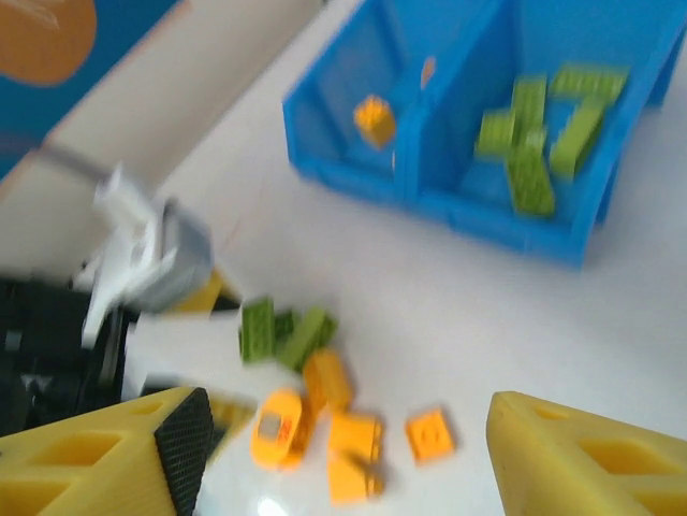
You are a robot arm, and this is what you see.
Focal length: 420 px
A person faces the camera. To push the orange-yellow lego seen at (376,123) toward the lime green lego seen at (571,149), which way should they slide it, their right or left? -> left
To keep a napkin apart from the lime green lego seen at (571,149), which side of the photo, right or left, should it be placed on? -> left
